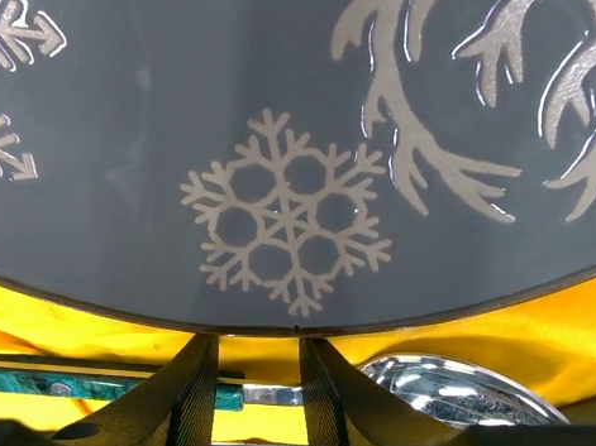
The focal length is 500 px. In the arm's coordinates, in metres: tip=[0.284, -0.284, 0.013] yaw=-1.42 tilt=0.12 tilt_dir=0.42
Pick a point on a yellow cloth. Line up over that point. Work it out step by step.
Yellow cloth: pixel (591, 339)
Going straight down, the gripper lands at: (257, 336)
Offset right in the image ≈ 0.083 m
Offset up in the image ≈ 0.022 m
Image right, in the arm's axes = (cos(yaw), sin(yaw)) = (cos(-1.42), sin(-1.42)) = (0.150, -0.989)
Image up, in the arm's axes = (-sin(yaw), cos(yaw)) = (0.989, 0.150)
Move = offset right * image right + offset up * image up = 0.083 * (0.150, -0.989) + 0.022 * (0.989, 0.150) = (0.034, -0.079) m
Target = tip + move = (0.284, -0.284) + (0.034, -0.079) = (0.318, -0.363) m
Length of the move = sqrt(0.034^2 + (-0.079)^2) = 0.086 m
Lined up before moving (within 0.02 m)? 0.086 >= 0.02, so no
